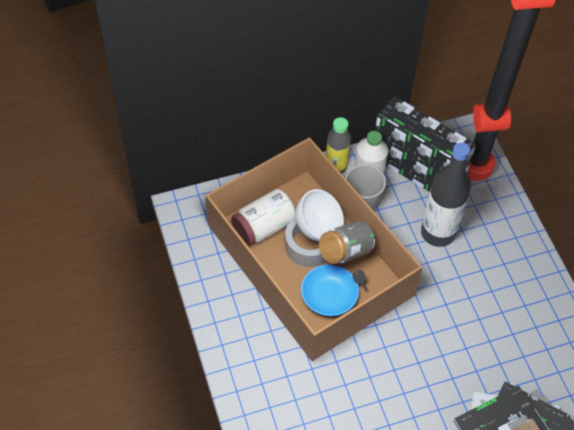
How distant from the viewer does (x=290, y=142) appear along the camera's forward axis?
9.169 ft

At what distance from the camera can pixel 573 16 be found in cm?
336.4

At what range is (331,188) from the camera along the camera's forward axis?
2140 millimetres

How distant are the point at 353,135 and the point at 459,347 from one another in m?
1.01

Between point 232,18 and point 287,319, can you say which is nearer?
point 287,319

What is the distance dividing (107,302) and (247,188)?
827 mm

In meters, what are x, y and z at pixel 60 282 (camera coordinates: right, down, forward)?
(-0.630, 0.189, 2.789)

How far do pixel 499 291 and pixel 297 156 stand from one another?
1.666 ft

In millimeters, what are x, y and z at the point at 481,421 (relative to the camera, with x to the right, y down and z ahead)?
(358, 382, 1846)

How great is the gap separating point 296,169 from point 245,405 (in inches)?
21.28

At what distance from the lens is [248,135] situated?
2.70 metres

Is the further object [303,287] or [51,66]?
[51,66]

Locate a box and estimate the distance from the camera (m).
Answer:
(417, 142), 2.091 m

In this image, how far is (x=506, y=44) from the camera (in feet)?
6.12

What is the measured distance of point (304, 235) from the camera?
2.12 m

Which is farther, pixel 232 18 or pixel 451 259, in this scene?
pixel 232 18

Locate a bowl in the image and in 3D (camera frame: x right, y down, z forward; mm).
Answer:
(318, 213), at (65, -2, 2084)

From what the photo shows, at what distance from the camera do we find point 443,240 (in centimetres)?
209.5

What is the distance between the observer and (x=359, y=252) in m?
1.99
